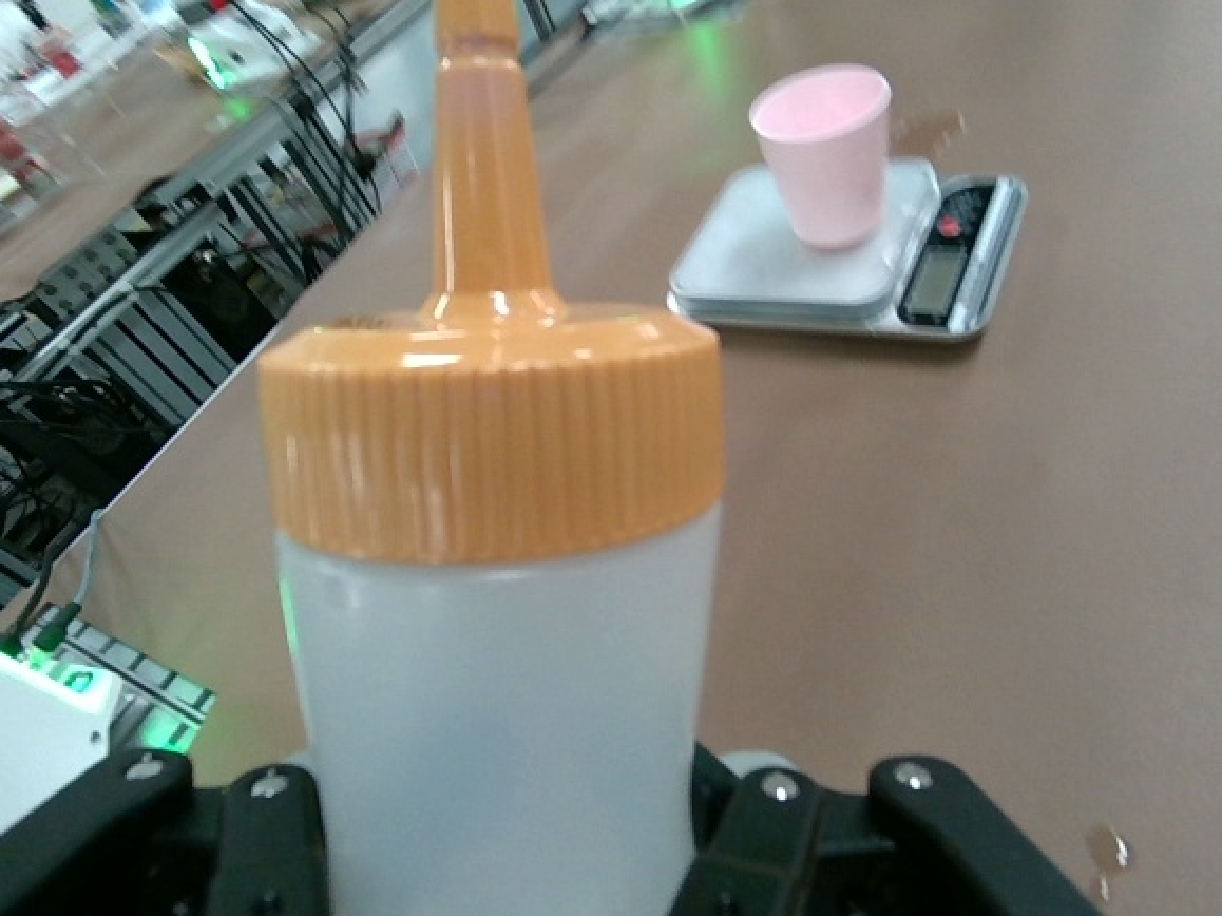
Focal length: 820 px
What's the actual width across the pink cup (mm)? Format: JSON
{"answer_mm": 69}

Say the depth of the scale located at (925, 281). [mm] Format: JSON
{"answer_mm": 480}

From the image, estimate how long the pink cup really is. [mm] Format: JSON
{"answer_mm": 103}

